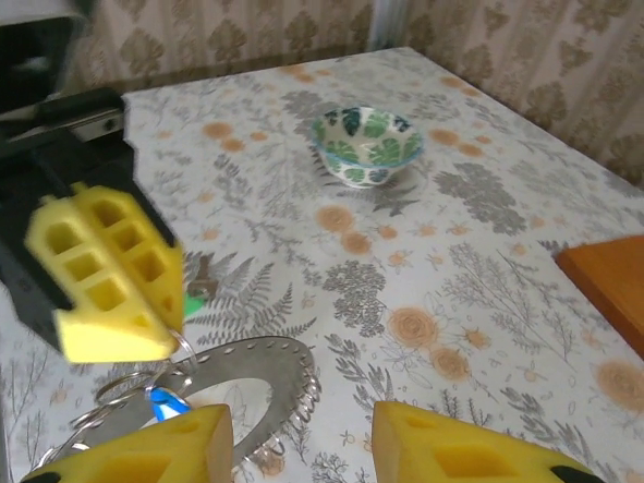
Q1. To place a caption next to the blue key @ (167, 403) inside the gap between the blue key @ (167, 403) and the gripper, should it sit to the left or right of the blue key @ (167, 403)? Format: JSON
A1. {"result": "right"}

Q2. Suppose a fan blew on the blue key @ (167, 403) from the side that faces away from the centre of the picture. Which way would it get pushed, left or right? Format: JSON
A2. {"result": "right"}

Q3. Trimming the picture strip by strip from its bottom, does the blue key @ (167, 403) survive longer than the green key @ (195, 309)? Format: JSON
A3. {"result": "no"}

